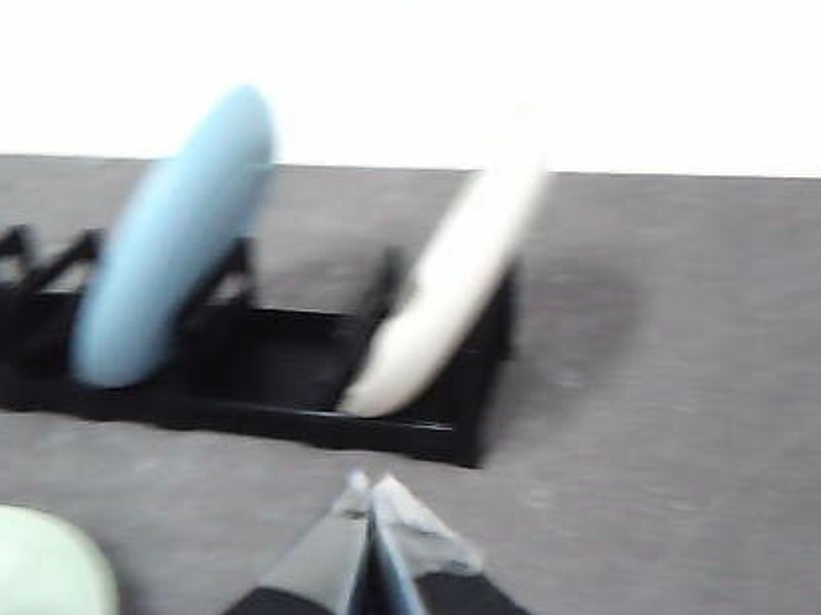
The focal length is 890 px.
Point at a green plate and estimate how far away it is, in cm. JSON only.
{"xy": [26, 578], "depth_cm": 42.9}
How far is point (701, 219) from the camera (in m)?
0.693
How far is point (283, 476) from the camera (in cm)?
48.7
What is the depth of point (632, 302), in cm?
60.2
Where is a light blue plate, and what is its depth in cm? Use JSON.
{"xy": [192, 207], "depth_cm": 43.6}
